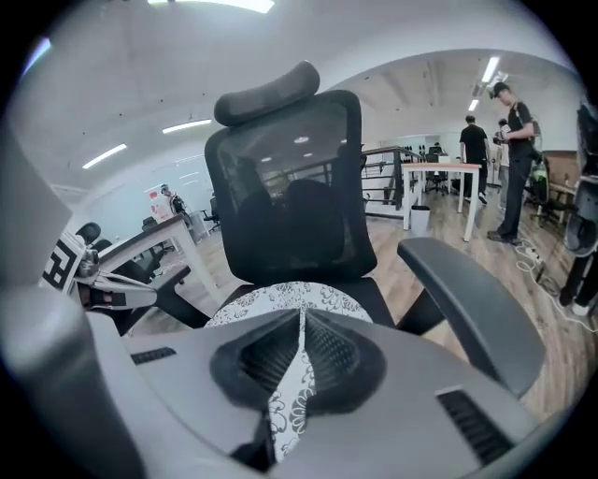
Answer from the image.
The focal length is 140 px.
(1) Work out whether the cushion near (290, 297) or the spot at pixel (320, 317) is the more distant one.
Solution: cushion near (290, 297)
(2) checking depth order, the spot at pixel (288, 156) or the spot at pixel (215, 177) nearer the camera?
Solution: spot at pixel (288, 156)
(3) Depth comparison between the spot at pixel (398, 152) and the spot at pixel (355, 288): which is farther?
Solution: spot at pixel (398, 152)
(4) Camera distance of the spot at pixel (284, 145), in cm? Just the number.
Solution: 34.5
